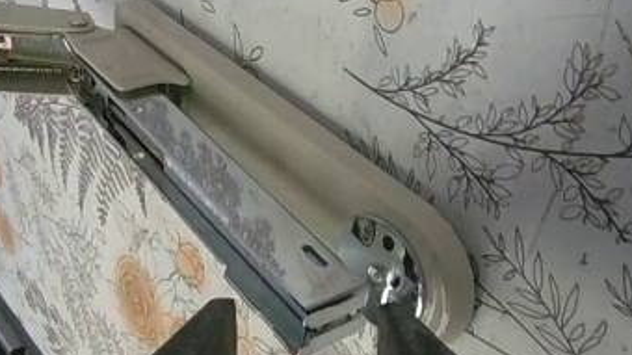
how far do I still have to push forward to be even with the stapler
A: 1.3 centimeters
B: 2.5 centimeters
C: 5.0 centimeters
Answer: B
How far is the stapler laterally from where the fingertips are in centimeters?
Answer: Right 0.4 centimeters
